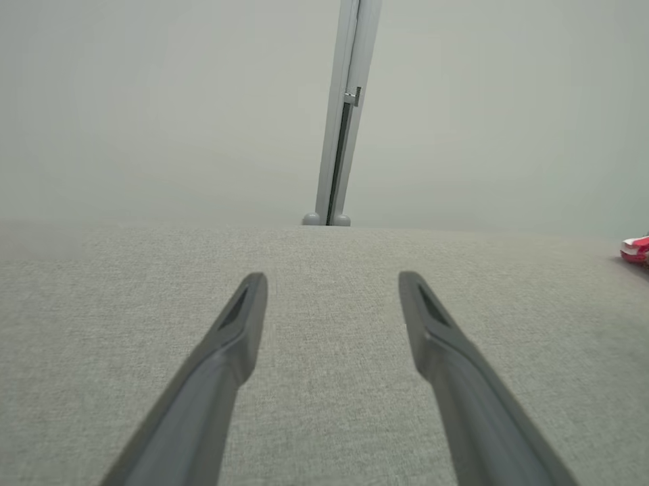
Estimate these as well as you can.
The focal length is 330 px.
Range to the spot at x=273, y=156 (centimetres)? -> It's about 68.3 centimeters away.
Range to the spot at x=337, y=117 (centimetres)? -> It's about 67.1 centimeters away.
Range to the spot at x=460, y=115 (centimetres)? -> It's about 70.2 centimeters away.
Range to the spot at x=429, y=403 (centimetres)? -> It's about 18.6 centimeters away.
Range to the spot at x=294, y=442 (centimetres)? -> It's about 16.0 centimeters away.
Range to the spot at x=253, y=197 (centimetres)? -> It's about 71.8 centimeters away.
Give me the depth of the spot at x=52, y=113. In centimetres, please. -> That's 57.2 centimeters.
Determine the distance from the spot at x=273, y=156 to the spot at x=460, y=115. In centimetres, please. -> Close to 40.7 centimeters.
